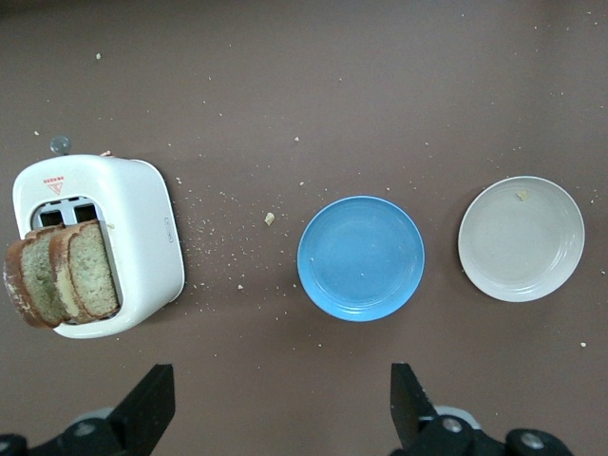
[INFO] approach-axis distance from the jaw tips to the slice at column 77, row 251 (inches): 9
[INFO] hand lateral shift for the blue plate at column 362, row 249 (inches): 4 to the right
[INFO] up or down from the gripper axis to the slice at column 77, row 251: up
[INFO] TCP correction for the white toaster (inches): 10 to the left, then 3 up
